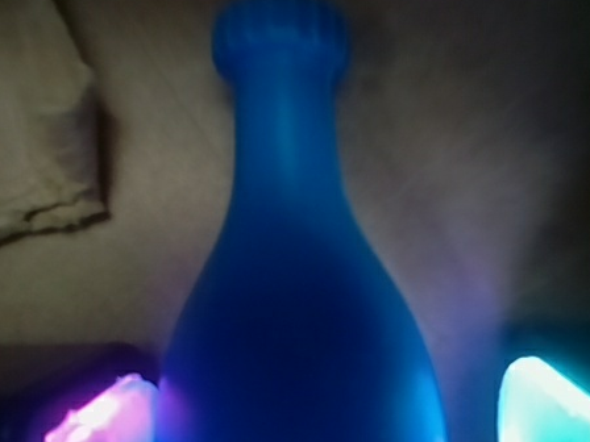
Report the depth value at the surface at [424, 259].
0.068 m.
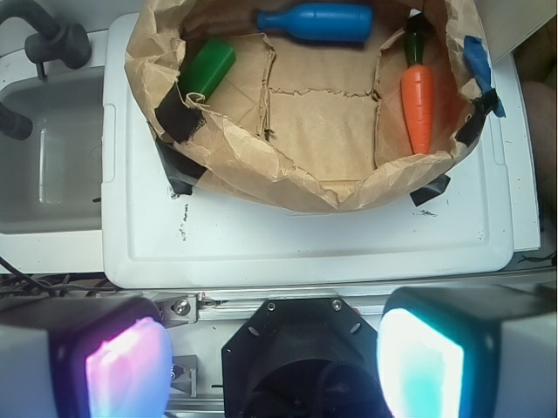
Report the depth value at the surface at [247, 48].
0.289 m.
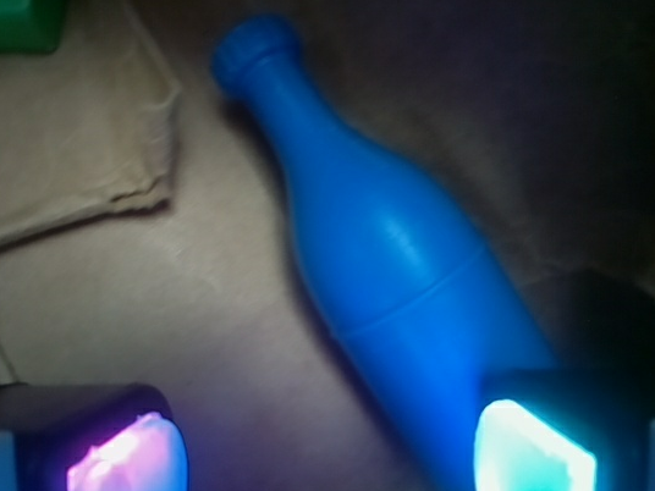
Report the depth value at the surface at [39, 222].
0.075 m.
